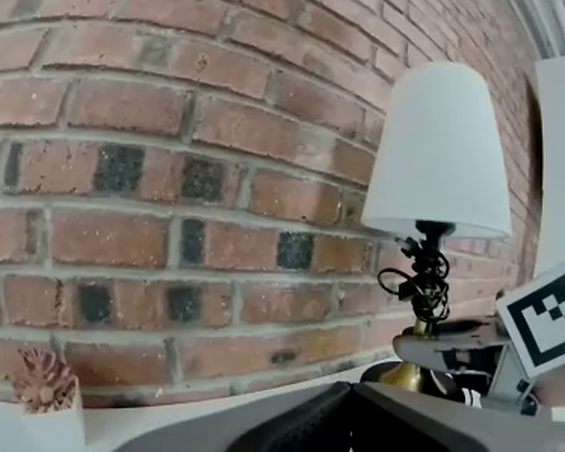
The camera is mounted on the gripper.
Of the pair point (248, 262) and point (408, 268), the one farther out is point (408, 268).
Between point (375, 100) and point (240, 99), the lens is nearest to point (240, 99).
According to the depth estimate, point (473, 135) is 164 millimetres from the camera.
